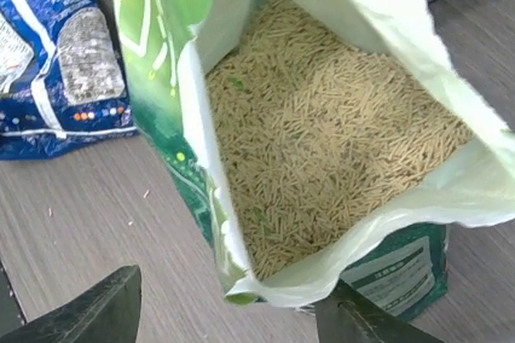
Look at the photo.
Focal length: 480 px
Query: am i left of the bag @ [41, 60]
(yes/no)
Result: no
Query: Along the approach axis, how far is the bag @ [41, 60] ahead of the jaws?
Result: 31.9 cm
